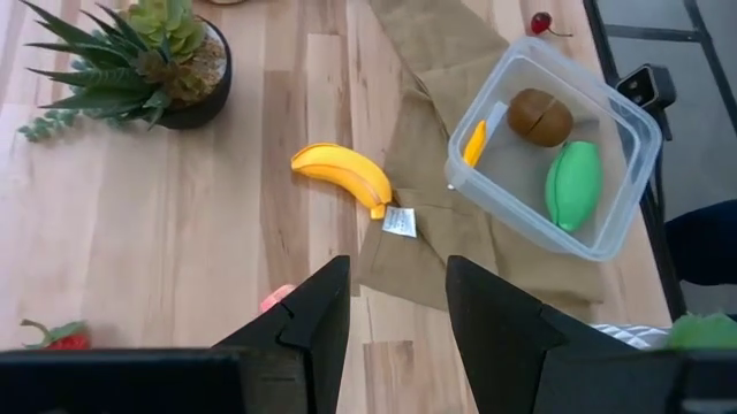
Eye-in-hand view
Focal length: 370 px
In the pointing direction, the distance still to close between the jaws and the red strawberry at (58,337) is twelve centimetres.
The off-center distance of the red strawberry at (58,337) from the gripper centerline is twenty-four centimetres left.
